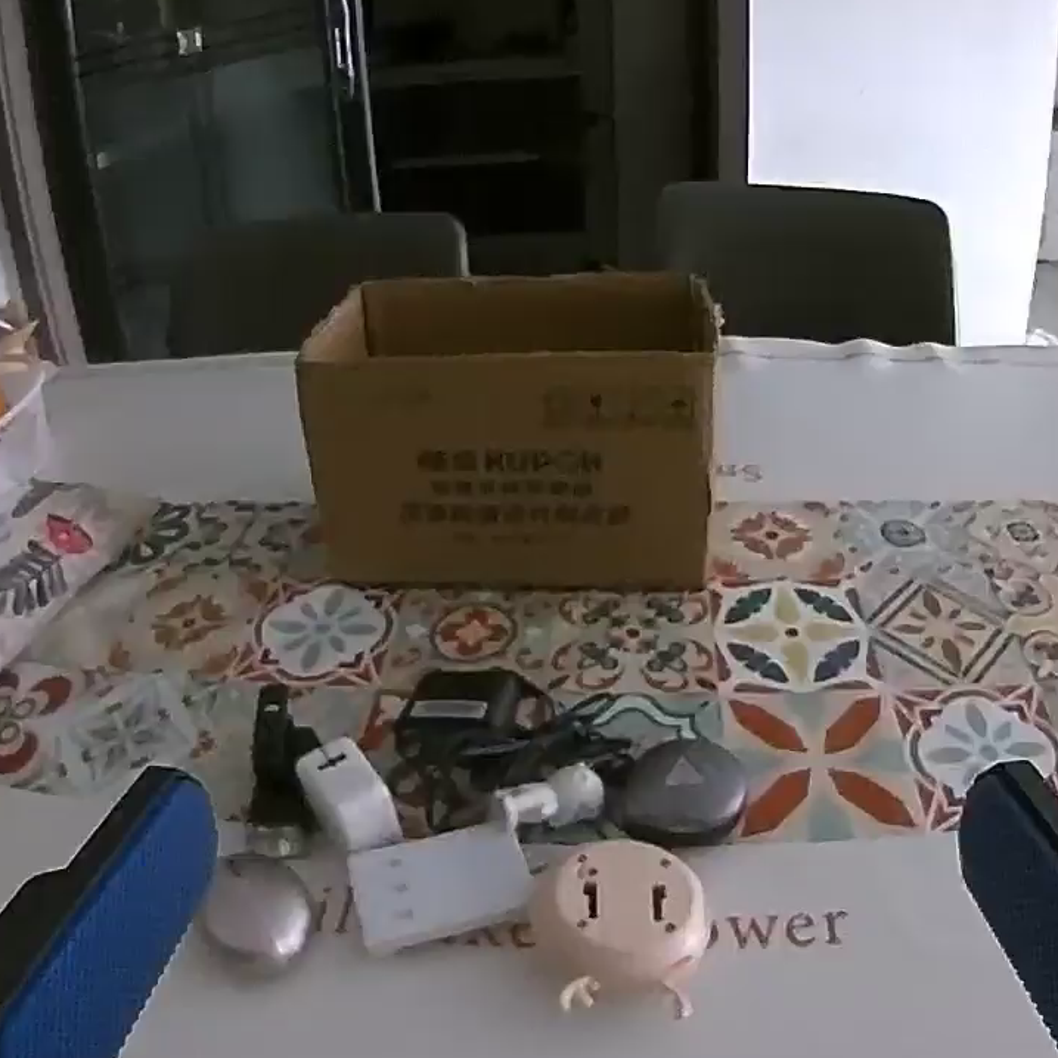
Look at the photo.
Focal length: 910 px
**If claim one is that the cardboard box seen at <509, 433> is narrower than the white adapter seen at <468, 878> and claim two is that the cardboard box seen at <509, 433> is wider than the white adapter seen at <468, 878>, which is mistaken, claim two or claim one?**
claim one

**If the left arm grips the cardboard box seen at <509, 433> across its width and the right arm grips the white adapter seen at <468, 878> the same way, which arm's gripper is open wider, right arm or left arm?**
left arm

